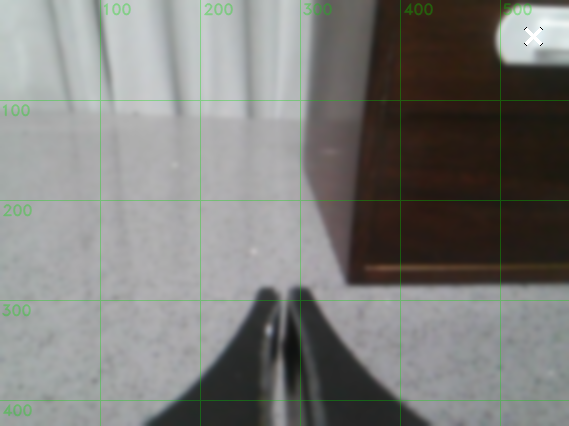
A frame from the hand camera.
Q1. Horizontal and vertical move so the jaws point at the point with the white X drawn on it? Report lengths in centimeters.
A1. Depth aside, aligning with the point with the white X drawn on it needs a move of 13.3 centimetres right and 6.9 centimetres up.

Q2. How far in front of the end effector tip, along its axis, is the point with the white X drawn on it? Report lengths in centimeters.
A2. The approach-axis offset between the TCP and the point with the white X drawn on it is 14.8 centimetres.

